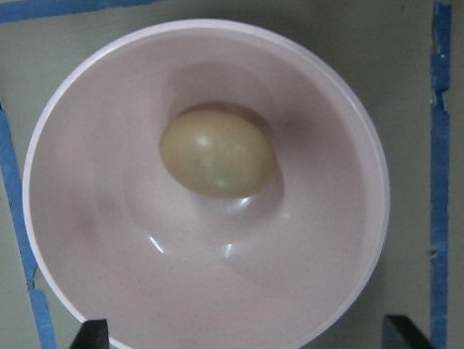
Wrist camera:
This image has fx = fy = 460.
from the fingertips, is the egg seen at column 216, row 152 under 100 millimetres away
Yes
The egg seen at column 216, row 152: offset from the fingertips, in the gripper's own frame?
Left by 8 millimetres, up by 59 millimetres, forward by 52 millimetres
